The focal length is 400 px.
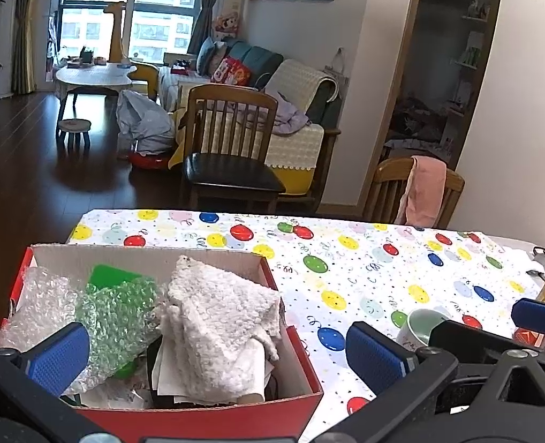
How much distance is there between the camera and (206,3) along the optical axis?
4.21 meters

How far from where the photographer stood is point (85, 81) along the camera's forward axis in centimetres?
281.9

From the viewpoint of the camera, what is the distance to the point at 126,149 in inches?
105.76

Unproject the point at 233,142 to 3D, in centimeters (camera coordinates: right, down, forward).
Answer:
(-19.4, -40.1, 199.9)

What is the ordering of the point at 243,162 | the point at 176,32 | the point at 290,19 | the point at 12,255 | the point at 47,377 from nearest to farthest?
the point at 47,377 < the point at 12,255 < the point at 243,162 < the point at 290,19 < the point at 176,32

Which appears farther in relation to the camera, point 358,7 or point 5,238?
point 358,7

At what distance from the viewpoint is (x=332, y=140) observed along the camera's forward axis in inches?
89.75

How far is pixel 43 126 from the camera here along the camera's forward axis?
302.2 cm

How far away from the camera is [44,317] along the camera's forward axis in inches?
11.77

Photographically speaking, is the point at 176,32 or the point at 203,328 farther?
the point at 176,32

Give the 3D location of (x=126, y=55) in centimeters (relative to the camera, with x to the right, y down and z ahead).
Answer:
(-167.6, -197.9, 422.9)

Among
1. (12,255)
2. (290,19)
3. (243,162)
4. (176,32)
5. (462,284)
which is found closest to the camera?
(462,284)

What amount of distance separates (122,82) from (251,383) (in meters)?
3.20

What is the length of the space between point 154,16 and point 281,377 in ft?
15.99

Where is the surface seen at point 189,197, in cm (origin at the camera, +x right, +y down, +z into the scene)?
(-35.7, -10.4, 170.1)

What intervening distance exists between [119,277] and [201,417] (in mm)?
173

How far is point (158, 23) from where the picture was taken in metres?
4.29

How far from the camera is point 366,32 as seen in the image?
6.826ft

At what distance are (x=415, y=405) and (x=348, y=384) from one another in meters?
0.42

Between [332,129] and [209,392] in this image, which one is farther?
[332,129]

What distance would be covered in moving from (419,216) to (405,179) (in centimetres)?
14.5

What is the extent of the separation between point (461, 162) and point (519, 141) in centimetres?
30.0

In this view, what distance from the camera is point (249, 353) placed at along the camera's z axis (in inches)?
13.37
